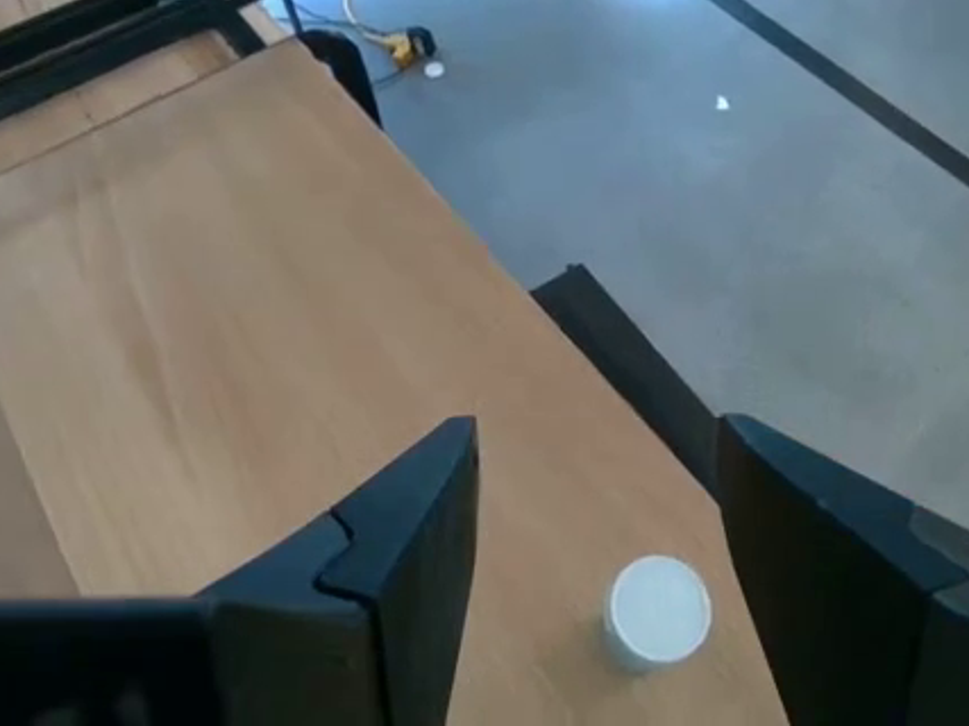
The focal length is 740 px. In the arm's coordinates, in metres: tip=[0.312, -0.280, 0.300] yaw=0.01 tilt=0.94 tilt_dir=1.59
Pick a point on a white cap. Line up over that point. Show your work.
White cap: at (656, 602)
Where the gripper would land: (576, 639)
Gap right in the image ≈ 0.018 m
Gap up in the image ≈ -0.001 m
Image right, in the arm's axes = (cos(yaw), sin(yaw)) = (cos(0.01), sin(0.01)) = (1.000, 0.010)
Image up, in the arm's axes = (-sin(yaw), cos(yaw)) = (-0.010, 1.000)
Move = gap right × image right + gap up × image up = 0.018 × (1.000, 0.010) + (-0.001) × (-0.010, 1.000) = (0.018, -0.001) m
New position = tip + move = (0.312, -0.280) + (0.018, -0.001) = (0.330, -0.281) m
Length of the move = √(0.018² + (-0.001)²) = 0.018 m
Already lined up (within 0.02 m)? 0.018 < 0.02, so yes
